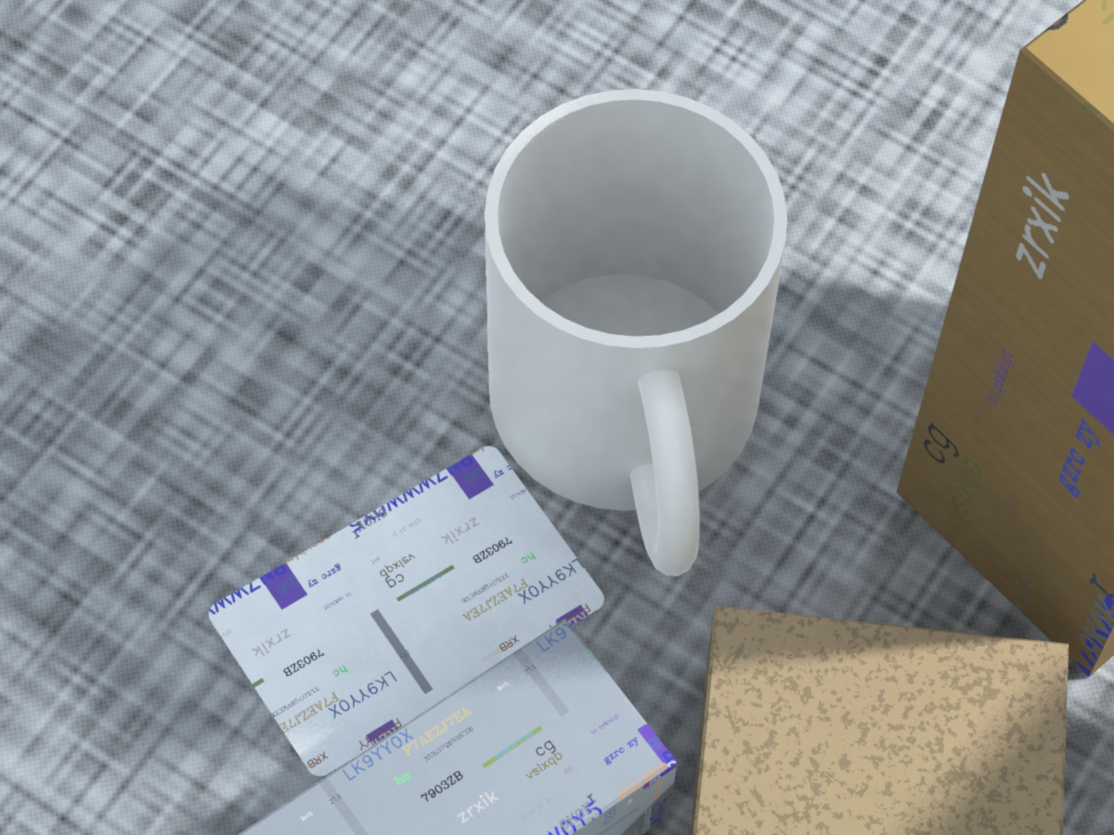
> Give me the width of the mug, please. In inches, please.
2.7 inches.
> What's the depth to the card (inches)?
27.0 inches.
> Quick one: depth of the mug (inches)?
28.4 inches.
